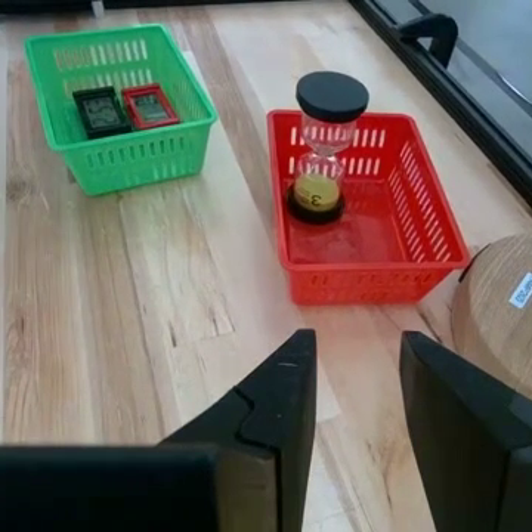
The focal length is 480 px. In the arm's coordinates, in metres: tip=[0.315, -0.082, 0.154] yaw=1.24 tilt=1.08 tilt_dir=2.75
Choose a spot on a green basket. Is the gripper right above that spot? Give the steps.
Green basket: pixel (121, 141)
Where the gripper would land: (296, 528)
Error right in the picture: about -0.128 m
Error up in the picture: about 0.217 m
Picture right, in the arm's axes = (cos(yaw), sin(yaw)) = (cos(1.24), sin(1.24)) = (0.325, 0.946)
Picture up, in the arm's axes = (-sin(yaw), cos(yaw)) = (-0.946, 0.325)
Move = error right * picture right + error up * picture up = -0.128 * (0.325, 0.946) + 0.217 * (-0.946, 0.325) = (-0.247, -0.051) m
Target = tip + move = (0.315, -0.082) + (-0.247, -0.051) = (0.068, -0.133) m
Length of the move = sqrt((-0.247)^2 + (-0.051)^2) = 0.252 m
Lined up (within 0.02 m)? 0.252 >= 0.02, so no
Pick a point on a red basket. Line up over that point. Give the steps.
Red basket: pixel (421, 222)
Where the gripper would land: (296, 528)
Error right in the picture: about 0.081 m
Error up in the picture: about 0.190 m
Picture right, in the arm's axes = (cos(yaw), sin(yaw)) = (cos(1.24), sin(1.24)) = (0.325, 0.946)
Picture up, in the arm's axes = (-sin(yaw), cos(yaw)) = (-0.946, 0.325)
Move = error right * picture right + error up * picture up = 0.081 * (0.325, 0.946) + 0.190 * (-0.946, 0.325) = (-0.153, 0.138) m
Target = tip + move = (0.315, -0.082) + (-0.153, 0.138) = (0.162, 0.056) m
Length of the move = sqrt((-0.153)^2 + 0.138^2) = 0.206 m
Lined up before moving (within 0.02 m)? 0.206 >= 0.02, so no
